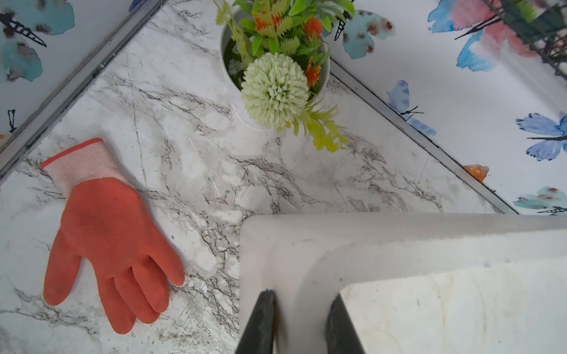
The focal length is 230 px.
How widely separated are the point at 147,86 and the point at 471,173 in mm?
613

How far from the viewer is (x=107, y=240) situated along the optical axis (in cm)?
28.2

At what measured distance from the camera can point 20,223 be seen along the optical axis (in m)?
0.274

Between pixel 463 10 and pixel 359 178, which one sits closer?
pixel 463 10

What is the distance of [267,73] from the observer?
7.80 inches

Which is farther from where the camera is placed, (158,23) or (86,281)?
(158,23)

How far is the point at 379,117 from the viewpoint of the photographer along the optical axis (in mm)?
420

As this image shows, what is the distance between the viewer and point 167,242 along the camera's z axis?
307 mm

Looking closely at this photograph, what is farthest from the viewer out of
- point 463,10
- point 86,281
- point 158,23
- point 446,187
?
point 446,187

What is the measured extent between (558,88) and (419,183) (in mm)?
217

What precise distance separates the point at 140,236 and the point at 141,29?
0.269 metres

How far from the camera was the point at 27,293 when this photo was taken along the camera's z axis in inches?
10.68

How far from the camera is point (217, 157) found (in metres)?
0.337

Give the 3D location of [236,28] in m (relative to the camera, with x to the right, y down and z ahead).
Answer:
(-0.041, -0.123, 0.201)

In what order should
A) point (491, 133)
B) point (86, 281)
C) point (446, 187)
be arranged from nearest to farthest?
1. point (86, 281)
2. point (491, 133)
3. point (446, 187)

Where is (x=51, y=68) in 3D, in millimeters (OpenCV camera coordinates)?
(-315, -139, 318)

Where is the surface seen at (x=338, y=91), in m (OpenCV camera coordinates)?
(0.098, -0.142, 0.401)

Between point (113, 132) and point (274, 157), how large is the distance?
0.218 m

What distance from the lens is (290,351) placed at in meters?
0.074

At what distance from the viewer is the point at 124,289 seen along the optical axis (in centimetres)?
28.4

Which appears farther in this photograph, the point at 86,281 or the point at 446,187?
the point at 446,187

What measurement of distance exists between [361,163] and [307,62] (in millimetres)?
217

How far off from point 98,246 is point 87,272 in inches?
1.44
